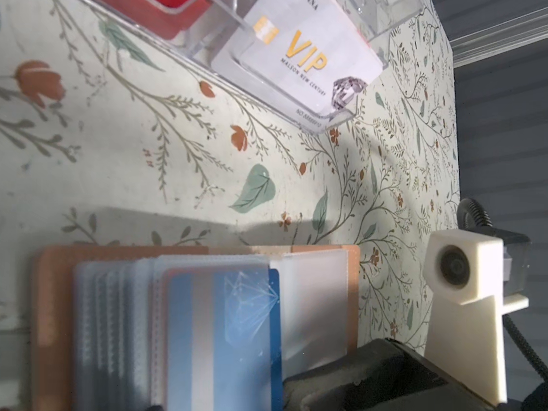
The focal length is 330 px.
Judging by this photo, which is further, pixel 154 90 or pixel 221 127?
pixel 221 127

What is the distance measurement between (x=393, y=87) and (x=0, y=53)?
32.7cm

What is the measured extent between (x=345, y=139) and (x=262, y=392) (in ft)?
0.607

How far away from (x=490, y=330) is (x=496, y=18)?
2.293 feet

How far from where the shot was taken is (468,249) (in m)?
0.141

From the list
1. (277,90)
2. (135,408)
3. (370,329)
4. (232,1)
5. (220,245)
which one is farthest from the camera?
(370,329)

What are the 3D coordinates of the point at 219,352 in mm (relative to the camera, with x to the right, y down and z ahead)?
(-18, 49, 116)

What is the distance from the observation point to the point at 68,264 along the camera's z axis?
0.106m

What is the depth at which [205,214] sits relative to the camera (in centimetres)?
15.1

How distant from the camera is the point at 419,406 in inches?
4.93

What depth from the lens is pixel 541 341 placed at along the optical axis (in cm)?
51.7

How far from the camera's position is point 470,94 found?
66.2 cm

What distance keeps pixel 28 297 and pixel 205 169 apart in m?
0.075

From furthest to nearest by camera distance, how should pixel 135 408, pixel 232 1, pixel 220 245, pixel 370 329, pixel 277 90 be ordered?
pixel 370 329, pixel 277 90, pixel 220 245, pixel 232 1, pixel 135 408

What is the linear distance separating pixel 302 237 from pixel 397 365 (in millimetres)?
89

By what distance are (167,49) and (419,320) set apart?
1.144ft

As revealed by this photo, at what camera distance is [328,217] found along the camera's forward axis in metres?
0.227

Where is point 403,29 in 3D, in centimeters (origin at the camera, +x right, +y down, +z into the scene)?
(16.1, -20.0, 39.7)

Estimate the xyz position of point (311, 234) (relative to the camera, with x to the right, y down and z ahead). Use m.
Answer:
(0.025, 0.018, 0.208)

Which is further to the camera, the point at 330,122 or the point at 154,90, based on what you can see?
the point at 330,122

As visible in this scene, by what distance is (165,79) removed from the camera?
0.476 ft

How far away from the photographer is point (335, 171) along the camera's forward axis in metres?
0.239

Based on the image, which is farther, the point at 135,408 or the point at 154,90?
the point at 154,90
